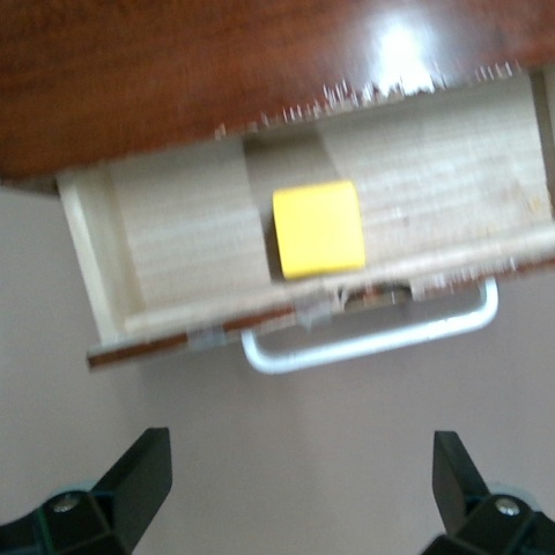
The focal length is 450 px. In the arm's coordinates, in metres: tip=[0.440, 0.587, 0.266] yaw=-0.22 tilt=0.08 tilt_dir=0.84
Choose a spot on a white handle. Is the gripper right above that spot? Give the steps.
White handle: at (269, 363)
Spot straight below the gripper: (310, 360)
Gap right in the image ~ -0.026 m
Gap up in the image ~ -0.002 m
Image right, in the arm's axes = (cos(yaw), sin(yaw)) = (cos(-0.22), sin(-0.22)) = (0.976, -0.218)
Image up, in the arm's axes = (-sin(yaw), cos(yaw)) = (0.218, 0.976)
Move = gap right * image right + gap up * image up = -0.026 * (0.976, -0.218) + (-0.002) * (0.218, 0.976) = (-0.026, 0.004) m
Goal = tip + move = (0.440, 0.587) + (-0.026, 0.004) = (0.414, 0.591) m
Distance to move = sqrt((-0.026)**2 + 0.004**2) = 0.026 m
Lined up (within 0.02 m)? 0.026 >= 0.02, so no
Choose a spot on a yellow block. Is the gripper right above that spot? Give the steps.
Yellow block: at (316, 216)
Spot straight below the gripper: (310, 360)
Gap right in the image ~ 0.005 m
Gap up in the image ~ 0.091 m
Image right, in the arm's axes = (cos(yaw), sin(yaw)) = (cos(-0.22), sin(-0.22)) = (0.976, -0.218)
Image up, in the arm's axes = (-sin(yaw), cos(yaw)) = (0.218, 0.976)
Move = gap right * image right + gap up * image up = 0.005 * (0.976, -0.218) + 0.091 * (0.218, 0.976) = (0.025, 0.088) m
Goal = tip + move = (0.440, 0.587) + (0.025, 0.088) = (0.465, 0.675) m
Distance to move = sqrt(0.025**2 + 0.088**2) = 0.091 m
Lined up (within 0.02 m)? 0.091 >= 0.02, so no
